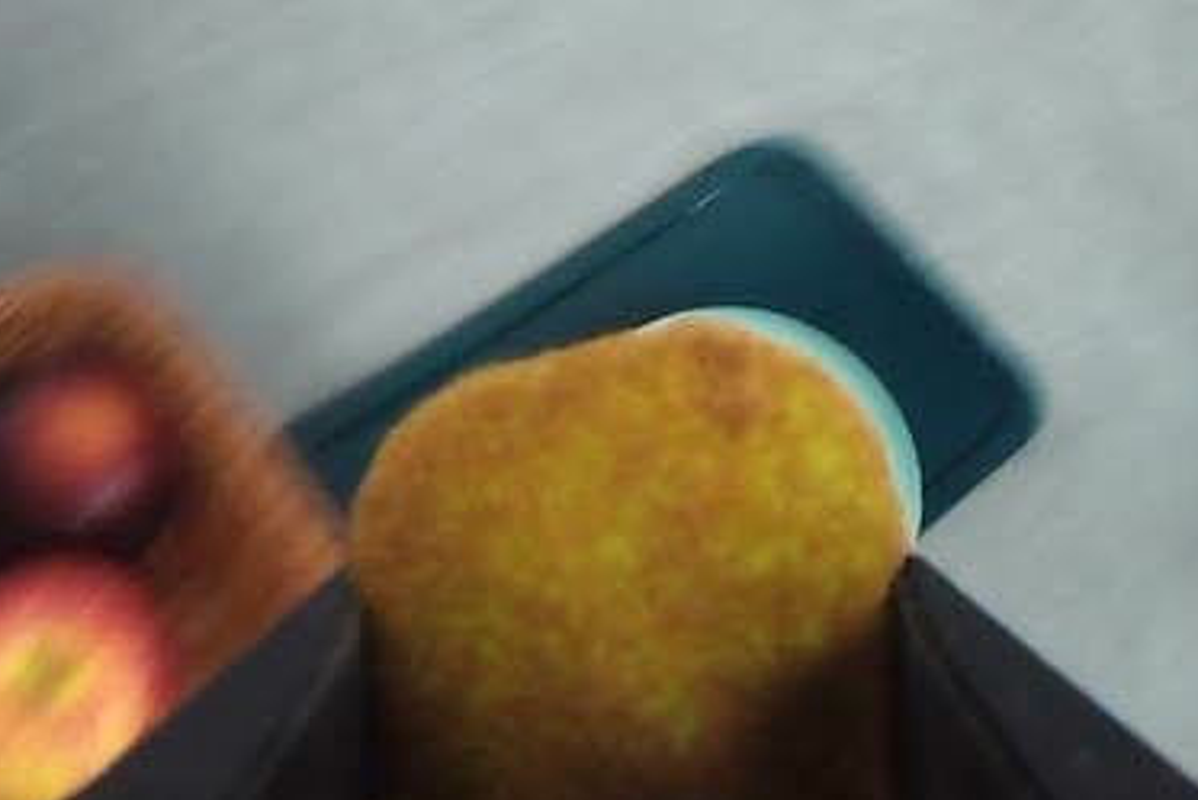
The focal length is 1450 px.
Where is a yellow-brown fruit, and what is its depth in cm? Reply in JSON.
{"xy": [634, 650], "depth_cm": 10.6}
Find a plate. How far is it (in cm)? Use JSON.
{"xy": [875, 290], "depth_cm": 58.1}
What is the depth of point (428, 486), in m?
0.114
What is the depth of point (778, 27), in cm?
64.2
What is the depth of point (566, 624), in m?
0.106
